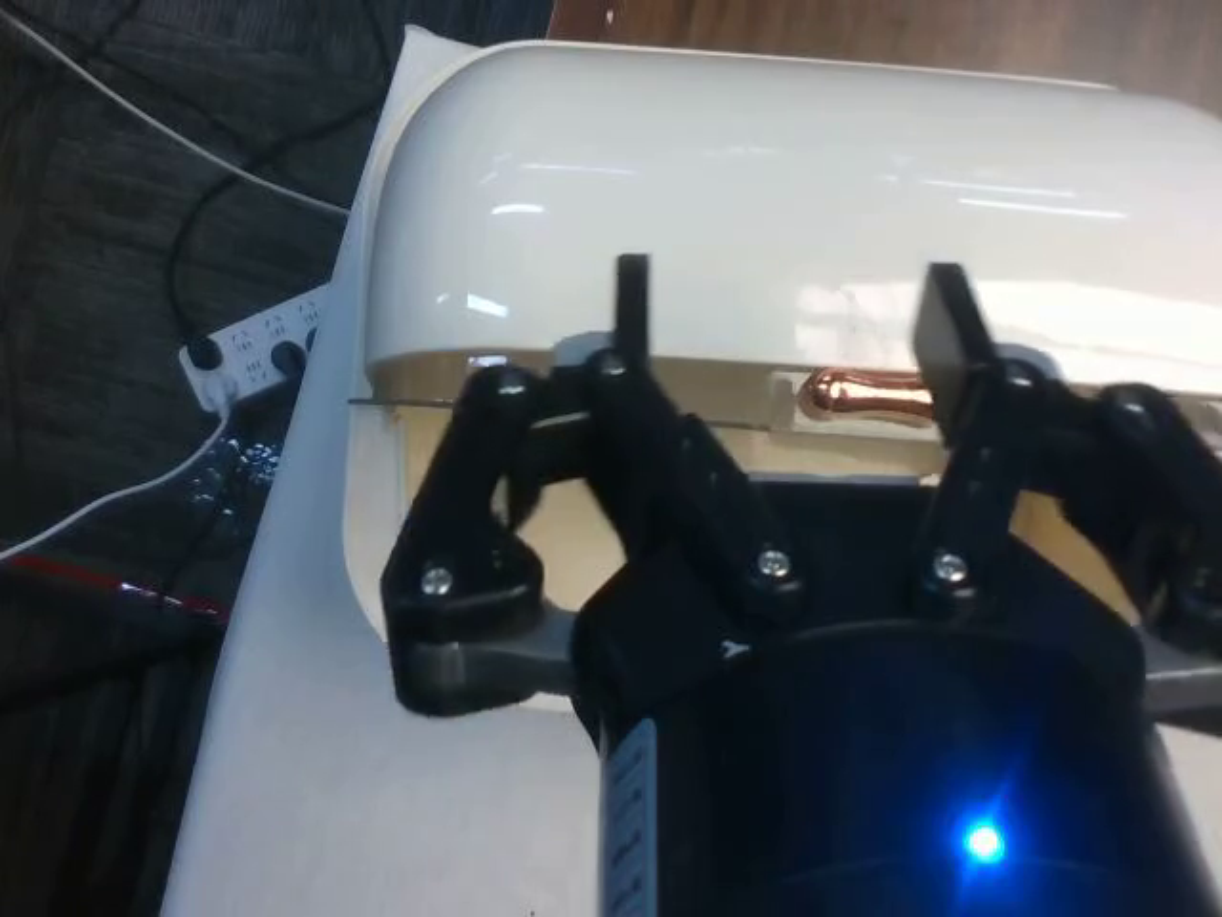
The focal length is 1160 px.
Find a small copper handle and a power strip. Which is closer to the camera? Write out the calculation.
Small copper handle: pixel (837, 392), depth ≈ 33.5 cm
Power strip: pixel (249, 342), depth ≈ 138.3 cm
Compare the depths: 33.5 < 138.3
Answer: small copper handle
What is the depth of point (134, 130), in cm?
142.5
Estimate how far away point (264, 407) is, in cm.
141.4
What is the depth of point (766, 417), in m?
0.34
